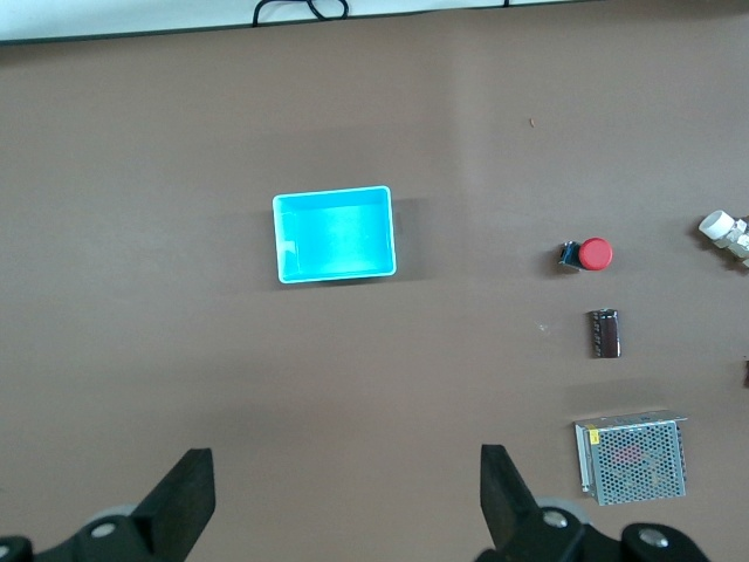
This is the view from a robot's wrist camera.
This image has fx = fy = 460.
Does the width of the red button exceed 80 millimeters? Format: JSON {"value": false}
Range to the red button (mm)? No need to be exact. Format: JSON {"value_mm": 532}
